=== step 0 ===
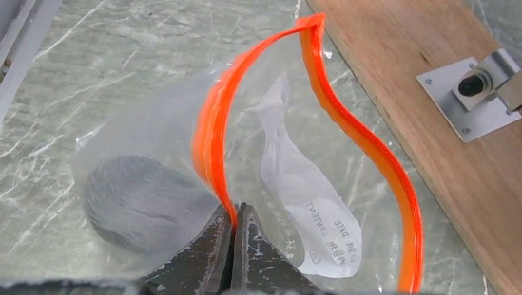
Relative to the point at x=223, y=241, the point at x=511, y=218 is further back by 13.1 inches.
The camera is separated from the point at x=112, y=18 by 19.0 inches.
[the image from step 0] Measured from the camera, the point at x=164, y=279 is 3.1 inches away.
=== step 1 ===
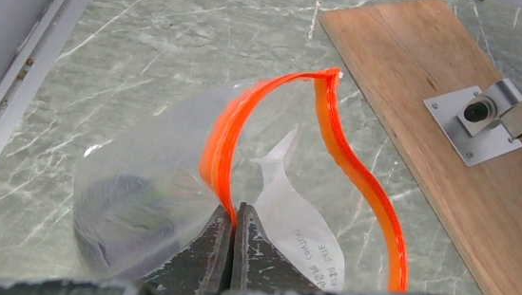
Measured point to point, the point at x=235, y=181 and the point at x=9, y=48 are 11.7 inches apart.
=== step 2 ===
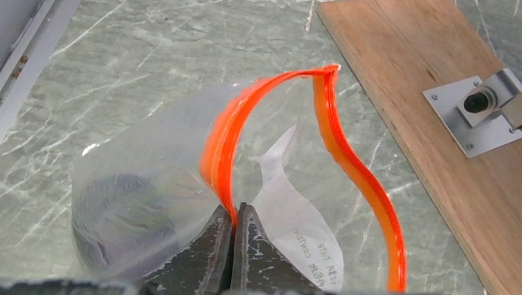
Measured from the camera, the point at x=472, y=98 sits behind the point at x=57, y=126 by 2.7 inches.
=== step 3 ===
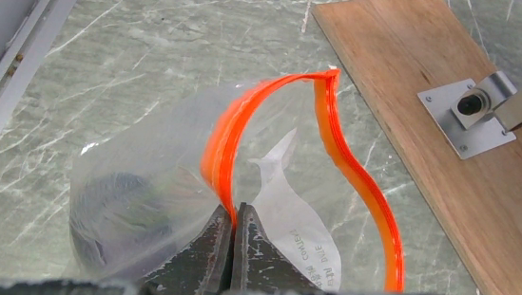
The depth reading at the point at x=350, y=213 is 17.0 inches.
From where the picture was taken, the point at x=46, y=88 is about 16.7 inches away.
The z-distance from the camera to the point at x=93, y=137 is 16.1 inches.
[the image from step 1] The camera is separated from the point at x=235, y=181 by 16.7 inches.
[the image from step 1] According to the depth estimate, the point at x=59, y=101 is 16.8 inches from the camera.
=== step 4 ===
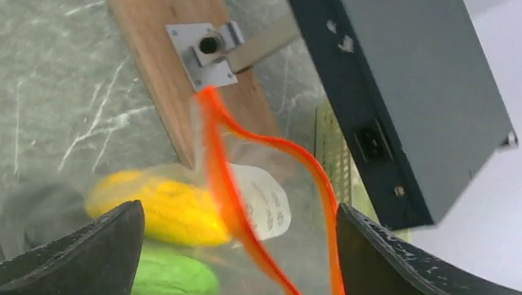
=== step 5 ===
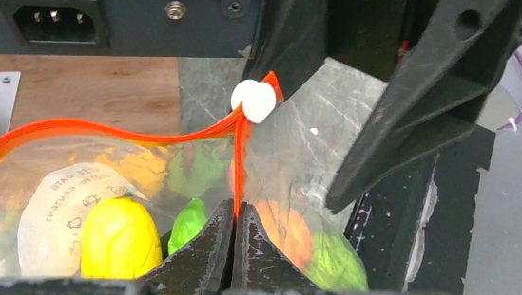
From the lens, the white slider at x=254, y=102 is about 6.8 inches away.
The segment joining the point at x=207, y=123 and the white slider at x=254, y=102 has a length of 11.6 inches.
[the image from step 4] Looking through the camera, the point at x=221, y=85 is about 23.9 inches away.
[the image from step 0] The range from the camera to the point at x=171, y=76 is 18.1 inches.
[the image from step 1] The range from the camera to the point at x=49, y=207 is 14.5 inches.
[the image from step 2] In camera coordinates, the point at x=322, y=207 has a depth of 16.7 inches.
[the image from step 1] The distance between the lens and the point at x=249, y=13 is 21.8 inches.
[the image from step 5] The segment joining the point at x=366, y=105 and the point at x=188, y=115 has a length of 8.6 inches.
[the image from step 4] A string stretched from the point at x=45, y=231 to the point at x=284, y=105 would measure 18.9 inches.
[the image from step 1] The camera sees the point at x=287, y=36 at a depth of 21.5 inches.
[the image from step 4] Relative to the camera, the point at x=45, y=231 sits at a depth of 14.2 inches.
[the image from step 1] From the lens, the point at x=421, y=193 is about 18.4 inches away.
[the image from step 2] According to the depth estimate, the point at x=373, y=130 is 19.2 inches from the camera.
